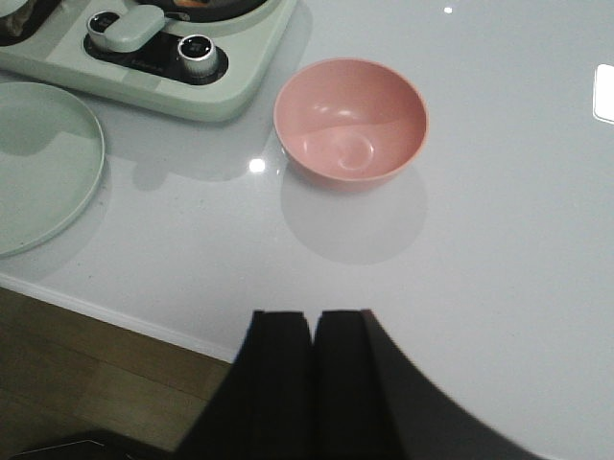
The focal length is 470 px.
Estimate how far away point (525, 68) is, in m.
0.516
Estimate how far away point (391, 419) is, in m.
0.073
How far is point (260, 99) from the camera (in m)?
0.484
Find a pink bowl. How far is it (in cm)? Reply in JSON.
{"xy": [350, 119], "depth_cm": 44.5}
